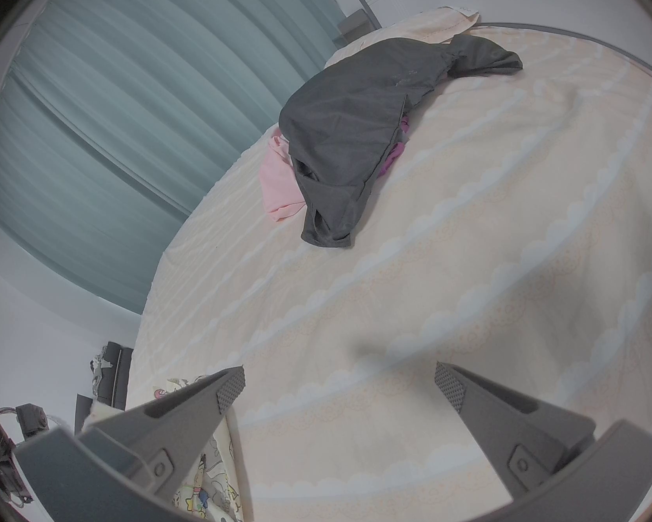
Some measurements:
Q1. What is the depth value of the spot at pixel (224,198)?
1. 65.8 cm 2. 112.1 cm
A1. 1.

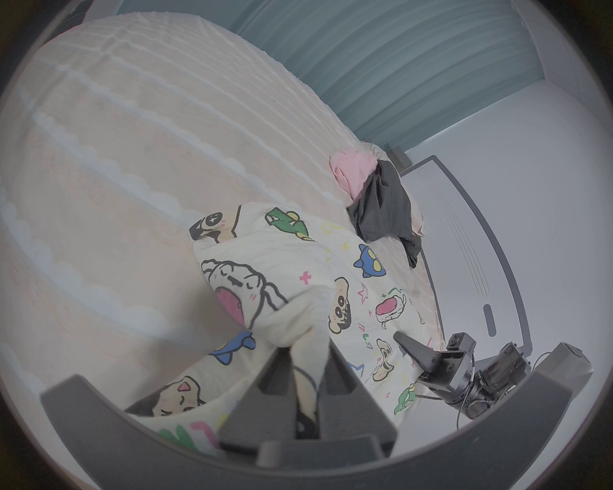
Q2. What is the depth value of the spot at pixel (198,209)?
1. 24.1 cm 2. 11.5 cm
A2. 2.

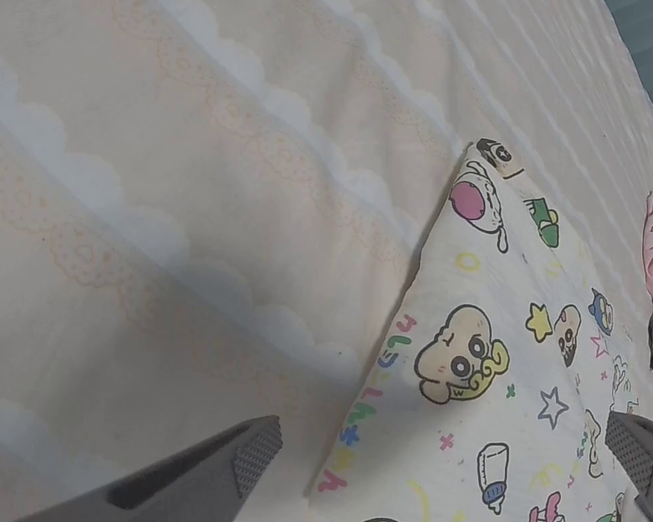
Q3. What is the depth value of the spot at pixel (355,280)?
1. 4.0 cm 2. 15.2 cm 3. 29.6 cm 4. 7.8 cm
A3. 2.

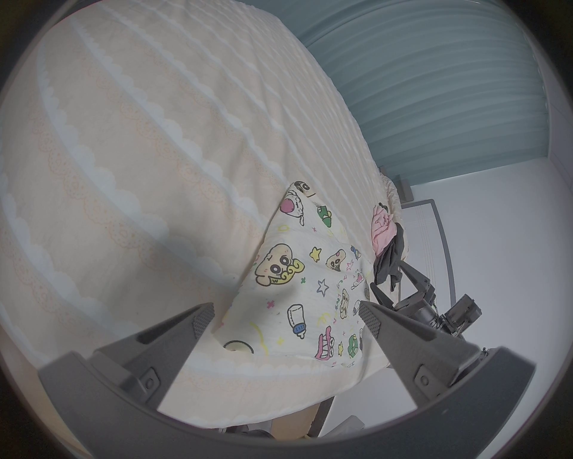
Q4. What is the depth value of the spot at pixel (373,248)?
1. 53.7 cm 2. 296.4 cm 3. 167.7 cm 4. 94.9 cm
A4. 1.

